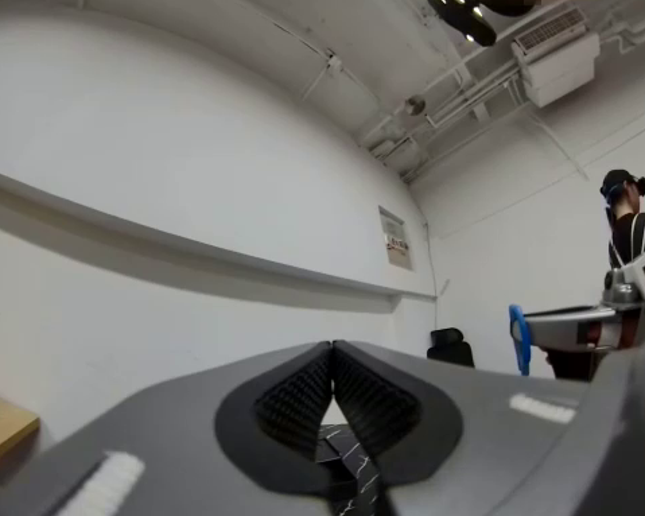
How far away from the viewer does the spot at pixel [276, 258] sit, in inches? 35.0 in
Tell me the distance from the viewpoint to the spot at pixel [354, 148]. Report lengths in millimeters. 1821 mm
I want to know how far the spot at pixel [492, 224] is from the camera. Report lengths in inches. 65.8 in
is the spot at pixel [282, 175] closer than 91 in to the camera yes
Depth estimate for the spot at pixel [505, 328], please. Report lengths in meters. 1.426 m
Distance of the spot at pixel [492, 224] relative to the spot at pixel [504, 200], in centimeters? 29.2 cm
